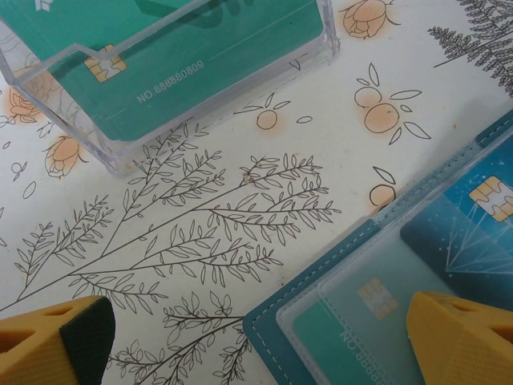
### Along the camera's left-right direction, which way would the teal card @ (337,338) have to move to get farther from the dark blue card @ (466,233): left or right?
left

### Suppose the dark blue card @ (466,233) and the teal card @ (337,338) swapped spots. In the image, which side of the teal card @ (337,338) would the dark blue card @ (466,233) then be on: left or right?
left

